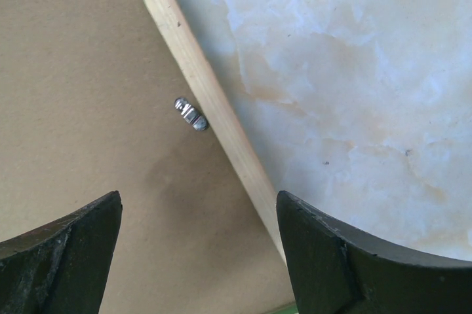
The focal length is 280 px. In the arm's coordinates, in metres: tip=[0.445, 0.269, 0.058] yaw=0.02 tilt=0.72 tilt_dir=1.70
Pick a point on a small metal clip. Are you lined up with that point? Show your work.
Small metal clip: at (193, 117)
Where the gripper would land if lowered vertically: (203, 185)
Error right in the image: about -0.006 m
Error up in the image: about 0.041 m
Image right, in the arm's axes = (cos(yaw), sin(yaw)) = (cos(0.02), sin(0.02)) = (1.000, 0.020)
Image up, in the arm's axes = (-sin(yaw), cos(yaw)) = (-0.020, 1.000)
Move = error right * image right + error up * image up = -0.006 * (1.000, 0.020) + 0.041 * (-0.020, 1.000) = (-0.007, 0.041) m
New position = tip + move = (0.445, 0.269) + (-0.007, 0.041) = (0.438, 0.310) m
Length of the move = sqrt((-0.007)^2 + 0.041^2) = 0.042 m
Lined up (within 0.02 m)? 0.042 >= 0.02, so no
